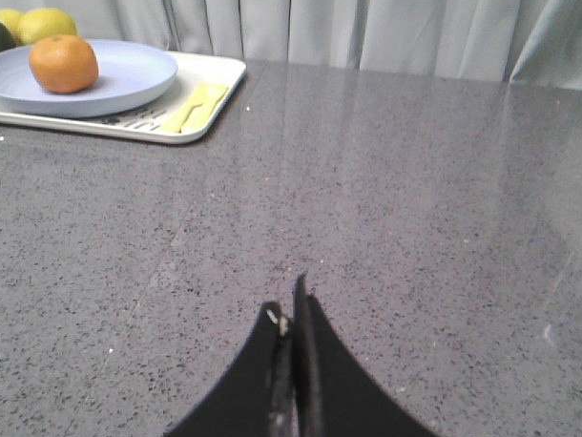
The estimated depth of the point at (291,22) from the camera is 0.700 m.
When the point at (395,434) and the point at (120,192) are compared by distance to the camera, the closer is the point at (395,434).
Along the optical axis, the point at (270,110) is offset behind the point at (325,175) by 0.126 m.
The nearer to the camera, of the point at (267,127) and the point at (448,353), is the point at (448,353).
